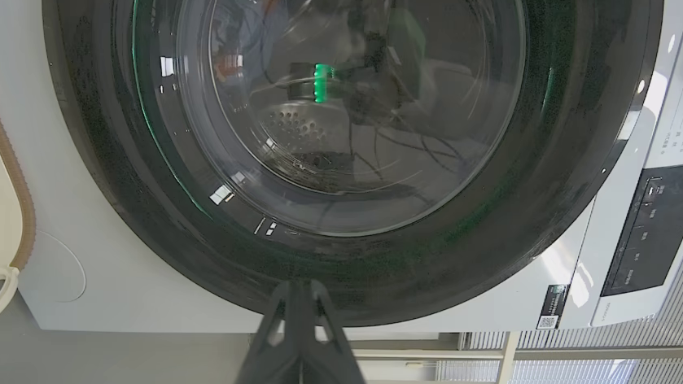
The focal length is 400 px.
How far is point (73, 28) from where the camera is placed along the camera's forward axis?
11.40 inches

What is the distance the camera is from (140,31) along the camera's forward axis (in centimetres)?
30.5

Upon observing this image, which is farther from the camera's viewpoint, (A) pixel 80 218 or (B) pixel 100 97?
(A) pixel 80 218

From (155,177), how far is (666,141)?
1.439 feet

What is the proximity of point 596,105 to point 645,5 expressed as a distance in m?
0.07

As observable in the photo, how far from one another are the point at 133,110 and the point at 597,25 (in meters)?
0.35

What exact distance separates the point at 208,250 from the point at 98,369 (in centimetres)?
45.7

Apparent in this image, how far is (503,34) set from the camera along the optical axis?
33.7 centimetres

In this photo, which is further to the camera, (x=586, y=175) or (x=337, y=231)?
(x=337, y=231)

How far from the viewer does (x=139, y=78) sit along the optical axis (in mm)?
315

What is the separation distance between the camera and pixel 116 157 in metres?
0.33

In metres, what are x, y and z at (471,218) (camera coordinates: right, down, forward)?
(0.114, 0.024, 0.357)

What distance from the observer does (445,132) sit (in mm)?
385

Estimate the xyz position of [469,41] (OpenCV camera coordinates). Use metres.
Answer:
(0.108, -0.128, 0.353)

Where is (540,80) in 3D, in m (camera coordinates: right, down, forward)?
(0.155, -0.086, 0.325)

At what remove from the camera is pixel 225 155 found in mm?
385

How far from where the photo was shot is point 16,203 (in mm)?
350

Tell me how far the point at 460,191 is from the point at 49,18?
372 mm

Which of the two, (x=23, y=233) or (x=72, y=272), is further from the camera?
(x=72, y=272)

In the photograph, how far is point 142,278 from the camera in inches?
17.02

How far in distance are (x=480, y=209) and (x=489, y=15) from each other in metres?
0.16
